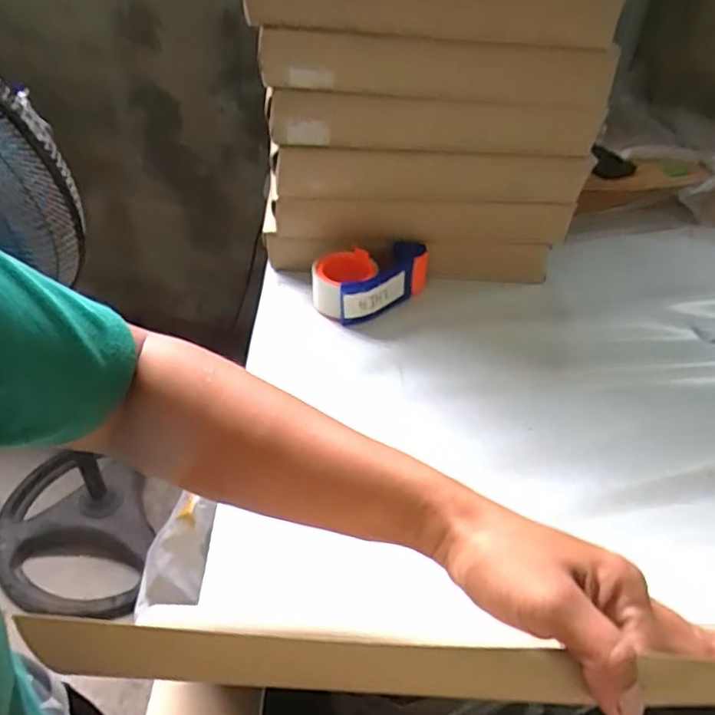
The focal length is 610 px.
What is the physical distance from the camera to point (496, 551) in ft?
0.86

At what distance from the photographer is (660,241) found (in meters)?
0.94

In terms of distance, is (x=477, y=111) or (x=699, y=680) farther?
(x=477, y=111)

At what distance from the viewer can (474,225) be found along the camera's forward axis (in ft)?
2.60

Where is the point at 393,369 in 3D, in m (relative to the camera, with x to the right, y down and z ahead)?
(0.042, 0.014, 0.710)

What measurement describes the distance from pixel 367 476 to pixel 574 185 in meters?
0.60

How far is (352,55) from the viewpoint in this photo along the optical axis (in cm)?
61.3

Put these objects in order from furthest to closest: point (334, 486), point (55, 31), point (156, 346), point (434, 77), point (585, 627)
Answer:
point (55, 31) → point (434, 77) → point (156, 346) → point (334, 486) → point (585, 627)

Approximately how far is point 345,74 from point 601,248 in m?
0.51

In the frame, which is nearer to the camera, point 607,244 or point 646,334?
point 646,334

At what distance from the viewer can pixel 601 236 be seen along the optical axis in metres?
0.96

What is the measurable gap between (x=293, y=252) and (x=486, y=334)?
274 millimetres

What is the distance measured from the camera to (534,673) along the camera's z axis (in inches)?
9.53

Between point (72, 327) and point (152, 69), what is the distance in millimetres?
1076

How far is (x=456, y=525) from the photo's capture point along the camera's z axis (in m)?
0.28

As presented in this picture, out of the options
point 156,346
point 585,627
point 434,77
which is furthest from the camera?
point 434,77

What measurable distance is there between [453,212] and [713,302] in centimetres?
37.8

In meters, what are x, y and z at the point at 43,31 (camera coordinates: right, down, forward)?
(-0.585, -0.606, 1.134)

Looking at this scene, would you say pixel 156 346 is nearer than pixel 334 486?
No

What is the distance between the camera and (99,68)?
118.3 centimetres

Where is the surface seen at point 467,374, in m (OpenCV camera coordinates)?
(0.127, 0.020, 0.705)

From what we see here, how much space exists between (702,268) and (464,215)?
0.36 m

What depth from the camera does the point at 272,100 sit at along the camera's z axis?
0.66 m
